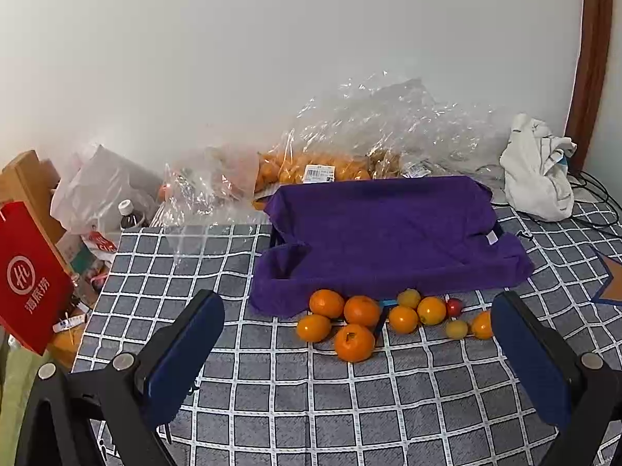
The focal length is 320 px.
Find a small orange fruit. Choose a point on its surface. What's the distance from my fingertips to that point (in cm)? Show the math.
Where the fingertips would meet: pixel (358, 284), depth ≈ 13.1 cm
Small orange fruit: pixel (327, 304), depth ≈ 34.5 cm
Forward = object depth - fingertip depth = 34.5 - 13.1 = 21.4 cm
Right of the fingertips ≈ -3.5 cm
Down from the fingertips ≈ 8.1 cm
Straight-line distance = sqrt(forward^2 + right^2 + down^2) = sqrt(21.4^2 + (-3.5)^2 + 8.1^2) = 23.1 cm
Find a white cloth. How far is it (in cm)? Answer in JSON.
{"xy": [538, 186], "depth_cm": 47.3}
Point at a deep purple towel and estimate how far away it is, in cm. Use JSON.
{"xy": [387, 236], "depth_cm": 47.1}
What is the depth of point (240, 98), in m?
0.59
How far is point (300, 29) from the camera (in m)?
0.53
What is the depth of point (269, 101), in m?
0.60
